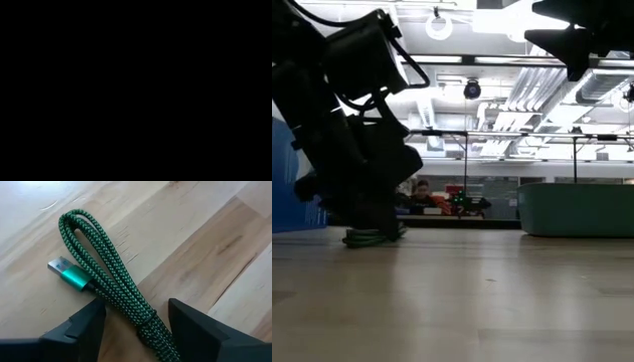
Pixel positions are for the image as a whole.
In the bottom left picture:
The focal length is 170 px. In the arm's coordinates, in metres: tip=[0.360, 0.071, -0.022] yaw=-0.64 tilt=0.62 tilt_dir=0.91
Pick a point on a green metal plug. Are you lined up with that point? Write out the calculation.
Green metal plug: pixel (68, 272)
Spot straight below the gripper: (140, 307)
Error right in the image ~ -0.042 m
Error up in the image ~ 0.018 m
Image right, in the arm's axes = (cos(yaw), sin(yaw)) = (cos(-0.64), sin(-0.64)) = (0.802, -0.597)
Image up, in the arm's axes = (-sin(yaw), cos(yaw)) = (0.597, 0.802)
Move = error right * image right + error up * image up = -0.042 * (0.802, -0.597) + 0.018 * (0.597, 0.802) = (-0.023, 0.040) m
Target = tip + move = (0.360, 0.071) + (-0.023, 0.040) = (0.337, 0.111) m
Distance to move = sqrt((-0.023)**2 + 0.040**2) = 0.046 m
Lined up (within 0.02 m)? 0.046 >= 0.02, so no
